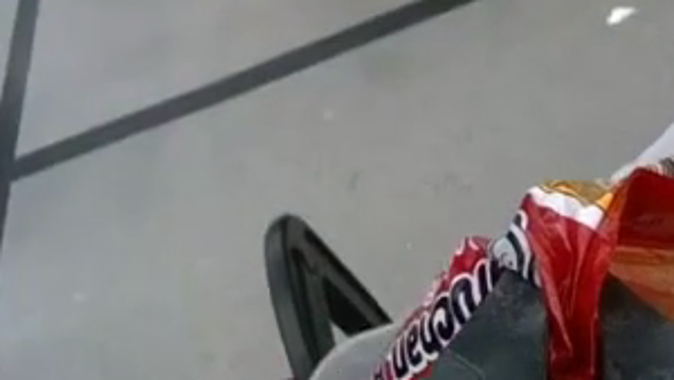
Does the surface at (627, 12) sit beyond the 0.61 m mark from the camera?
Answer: Yes
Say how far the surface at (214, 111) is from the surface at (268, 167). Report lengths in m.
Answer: 0.24
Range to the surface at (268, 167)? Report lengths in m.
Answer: 1.58
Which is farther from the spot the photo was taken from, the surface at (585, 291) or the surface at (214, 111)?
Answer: surface at (214, 111)
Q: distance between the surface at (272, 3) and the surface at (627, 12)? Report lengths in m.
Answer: 0.88
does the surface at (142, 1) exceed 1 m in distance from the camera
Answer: Yes
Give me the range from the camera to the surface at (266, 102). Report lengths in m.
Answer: 1.68
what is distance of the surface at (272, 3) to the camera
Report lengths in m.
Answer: 1.86
